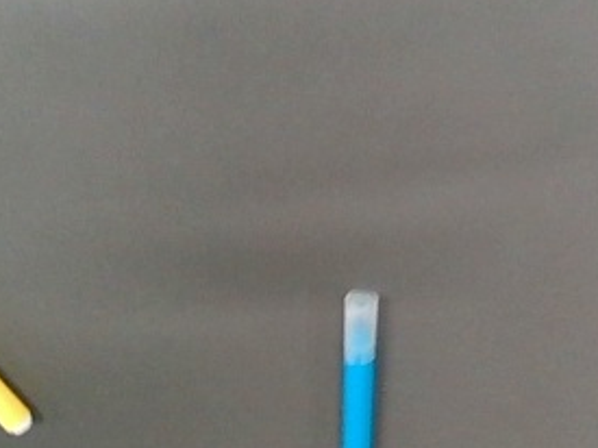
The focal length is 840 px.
**Question:** Is the surface at <303, 20> farther from the camera than the surface at <227, 292>, or is it the other way around?
**Answer:** The surface at <227, 292>, by depth.

**Question:** the camera and the surface at <546, 318> more than 200 millimetres apart? (yes/no)
**Answer:** yes

**Question:** camera to the surface at <48, 409> longer than camera to the surface at <259, 61>? (yes/no)
**Answer:** yes

**Question:** What is the distance between the camera and the surface at <559, 299> (mm)? Roughly is fine.
**Answer:** It's about 379 millimetres away.

**Question:** what's the real distance the surface at <18, 392> to the surface at <227, 292>
(in mm) Roughly is fine.
**Answer:** The distance is about 156 millimetres.

**Question:** Along the viewing direction, how far away is the surface at <18, 392> (mm)? Roughly is fine.
**Answer:** It's about 496 millimetres away.

